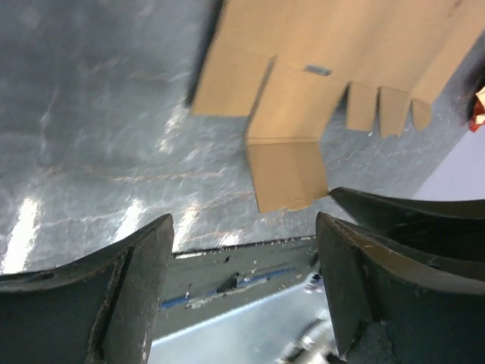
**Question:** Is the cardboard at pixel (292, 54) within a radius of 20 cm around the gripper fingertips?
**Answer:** Yep

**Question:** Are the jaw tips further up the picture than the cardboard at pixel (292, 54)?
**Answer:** Nope

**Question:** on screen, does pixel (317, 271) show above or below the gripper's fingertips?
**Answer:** Below

